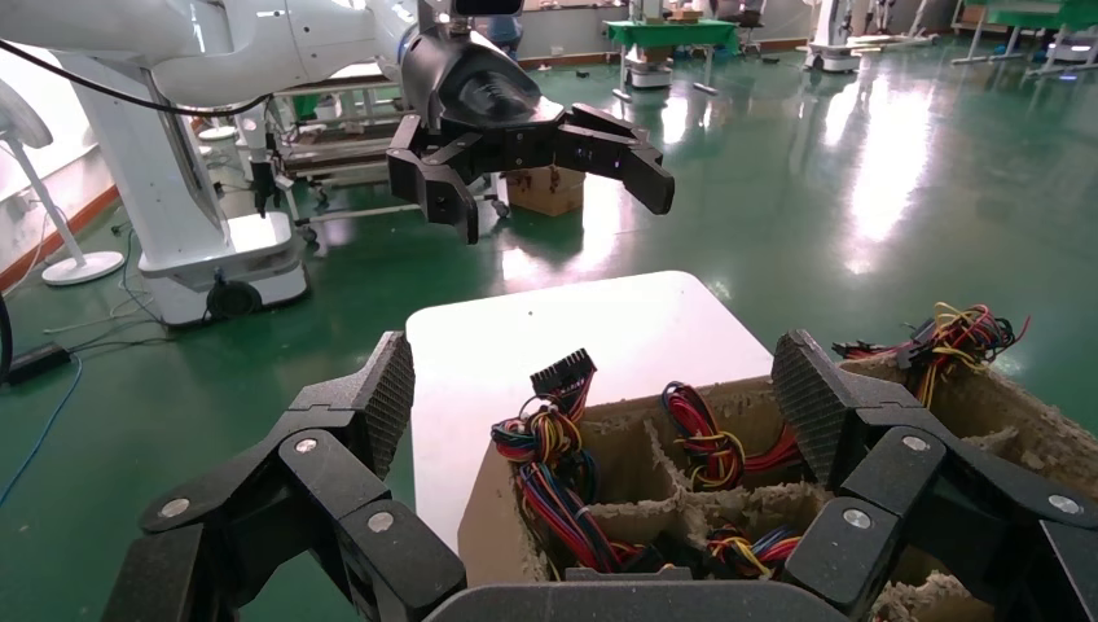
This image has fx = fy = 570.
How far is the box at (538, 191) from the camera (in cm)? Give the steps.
True size: about 42.1 cm
Edges: (506, 191), (582, 191)
Size in the image = 582 - 506 = 76 px
Distance = focal length * true size / size in the image = 570 * 42.1 / 76 = 315.8 cm
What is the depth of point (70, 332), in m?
2.31
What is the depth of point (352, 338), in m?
2.22
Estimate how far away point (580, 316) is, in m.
1.04
